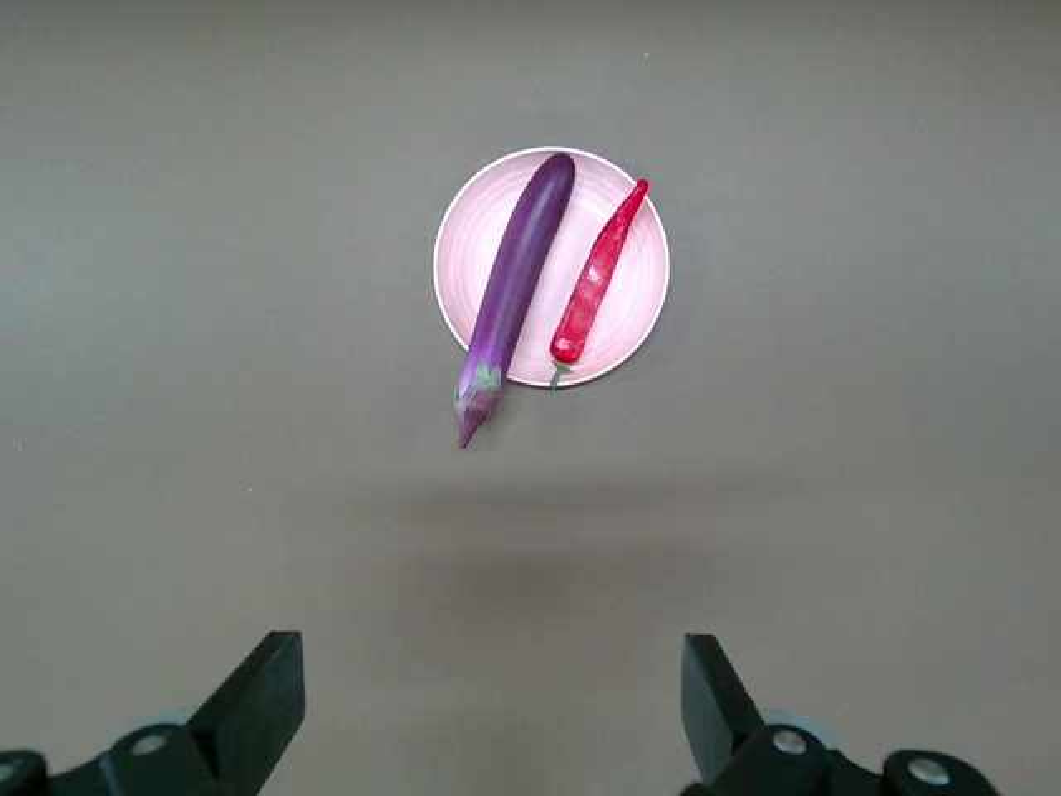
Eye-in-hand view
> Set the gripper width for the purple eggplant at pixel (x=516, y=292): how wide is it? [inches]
~1.4 in
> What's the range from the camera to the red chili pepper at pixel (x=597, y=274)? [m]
~0.520 m
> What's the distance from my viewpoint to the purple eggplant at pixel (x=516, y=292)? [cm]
~51.3 cm
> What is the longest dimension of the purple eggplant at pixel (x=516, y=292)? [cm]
~24.1 cm
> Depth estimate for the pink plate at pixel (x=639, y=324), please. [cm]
~53.9 cm
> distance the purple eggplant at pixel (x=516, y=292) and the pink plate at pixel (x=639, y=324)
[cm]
~10.7 cm
